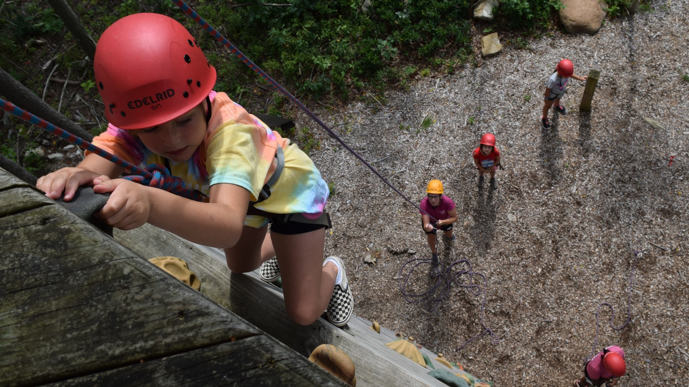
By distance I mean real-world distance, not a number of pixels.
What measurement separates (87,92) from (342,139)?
445cm

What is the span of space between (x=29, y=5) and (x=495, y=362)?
9527mm

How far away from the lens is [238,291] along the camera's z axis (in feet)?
7.95

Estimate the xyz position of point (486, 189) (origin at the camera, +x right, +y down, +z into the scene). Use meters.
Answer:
(1.95, -0.05, 5.64)

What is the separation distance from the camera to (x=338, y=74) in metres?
6.73

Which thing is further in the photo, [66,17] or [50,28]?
[50,28]

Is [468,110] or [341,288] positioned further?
[468,110]

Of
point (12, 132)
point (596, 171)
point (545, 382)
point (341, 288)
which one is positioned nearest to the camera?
point (341, 288)

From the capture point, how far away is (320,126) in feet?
22.2

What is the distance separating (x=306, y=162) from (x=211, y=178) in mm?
813

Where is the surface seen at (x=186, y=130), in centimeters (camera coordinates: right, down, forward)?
(-71, -28, 185)

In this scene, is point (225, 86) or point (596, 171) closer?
point (596, 171)

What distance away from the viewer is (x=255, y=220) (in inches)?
102

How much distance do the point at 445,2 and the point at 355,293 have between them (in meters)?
4.89

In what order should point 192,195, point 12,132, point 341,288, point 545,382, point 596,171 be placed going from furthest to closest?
1. point 12,132
2. point 596,171
3. point 545,382
4. point 341,288
5. point 192,195

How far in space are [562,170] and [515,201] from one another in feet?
2.55

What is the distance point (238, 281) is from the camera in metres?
2.46

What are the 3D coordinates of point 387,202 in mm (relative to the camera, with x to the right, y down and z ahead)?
(612, 127, 5891)

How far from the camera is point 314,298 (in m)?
2.48

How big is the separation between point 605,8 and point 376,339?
6508 mm

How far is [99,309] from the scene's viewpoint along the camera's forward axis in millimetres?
640

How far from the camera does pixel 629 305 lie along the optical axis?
4.70 meters

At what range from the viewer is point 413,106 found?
6.49 m
